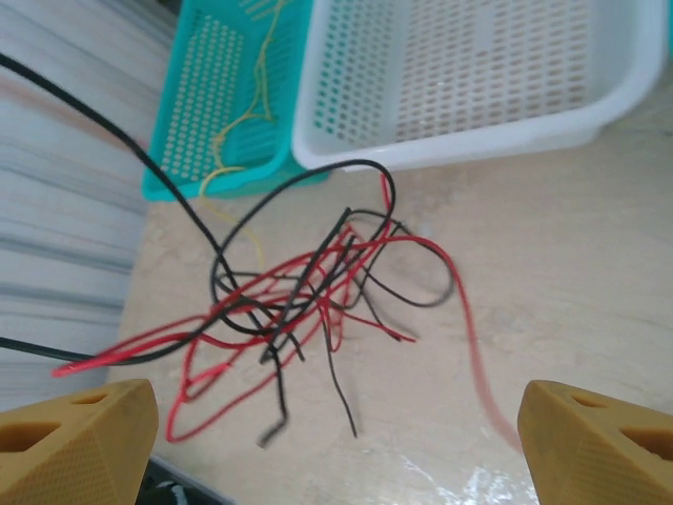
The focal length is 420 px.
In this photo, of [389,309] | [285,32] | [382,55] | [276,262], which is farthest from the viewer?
[285,32]

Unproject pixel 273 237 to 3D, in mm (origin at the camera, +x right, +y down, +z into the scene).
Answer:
(-75, -16, 515)

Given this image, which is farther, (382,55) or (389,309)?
(382,55)

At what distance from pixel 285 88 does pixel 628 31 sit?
1.342 feet

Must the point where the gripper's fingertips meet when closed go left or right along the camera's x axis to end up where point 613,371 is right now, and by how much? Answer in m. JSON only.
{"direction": "right", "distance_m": 0.190}

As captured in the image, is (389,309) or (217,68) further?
(217,68)

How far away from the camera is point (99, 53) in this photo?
723 millimetres

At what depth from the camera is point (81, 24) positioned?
70.0 cm

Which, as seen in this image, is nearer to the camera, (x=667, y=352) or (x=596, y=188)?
(x=667, y=352)

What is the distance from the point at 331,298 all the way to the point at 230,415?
19.3cm

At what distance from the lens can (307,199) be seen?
494 mm

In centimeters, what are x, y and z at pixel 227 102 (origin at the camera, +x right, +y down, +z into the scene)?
(-15.8, -21.9, 61.5)

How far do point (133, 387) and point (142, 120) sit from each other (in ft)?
2.686

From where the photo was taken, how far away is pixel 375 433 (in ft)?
1.223

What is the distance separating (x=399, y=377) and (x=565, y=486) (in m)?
0.304

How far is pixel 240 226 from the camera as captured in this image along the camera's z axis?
1.768 ft

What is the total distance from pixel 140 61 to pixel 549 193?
2.524 ft

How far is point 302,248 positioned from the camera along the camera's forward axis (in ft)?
1.574

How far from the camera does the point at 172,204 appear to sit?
2.230ft

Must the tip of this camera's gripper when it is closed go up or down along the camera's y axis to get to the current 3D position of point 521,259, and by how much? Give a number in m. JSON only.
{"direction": "up", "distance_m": 0.026}

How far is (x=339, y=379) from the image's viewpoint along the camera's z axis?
40.9 cm

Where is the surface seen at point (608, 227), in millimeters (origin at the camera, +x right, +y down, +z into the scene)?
(202, -16, 302)

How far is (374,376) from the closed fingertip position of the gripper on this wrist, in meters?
0.307

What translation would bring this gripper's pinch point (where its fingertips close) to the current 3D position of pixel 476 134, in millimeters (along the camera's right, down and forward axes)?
(92, -109, 173)

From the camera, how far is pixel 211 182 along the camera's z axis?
0.432m

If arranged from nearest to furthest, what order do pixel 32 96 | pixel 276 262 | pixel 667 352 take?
1. pixel 667 352
2. pixel 276 262
3. pixel 32 96

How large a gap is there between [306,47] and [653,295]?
34.8 centimetres
